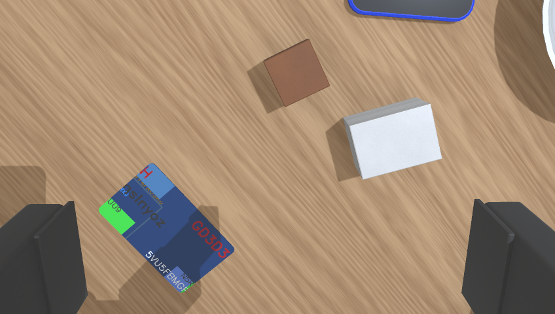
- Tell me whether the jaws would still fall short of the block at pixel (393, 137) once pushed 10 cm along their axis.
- yes
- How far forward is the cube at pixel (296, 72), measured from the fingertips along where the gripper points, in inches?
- 7.6 in
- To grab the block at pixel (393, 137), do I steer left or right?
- right
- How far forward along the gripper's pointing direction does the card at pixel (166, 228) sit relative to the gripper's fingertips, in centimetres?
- 21.4 cm
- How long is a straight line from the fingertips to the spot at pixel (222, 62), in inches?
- 8.9 in
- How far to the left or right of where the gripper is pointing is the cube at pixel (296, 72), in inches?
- 0.5 in right
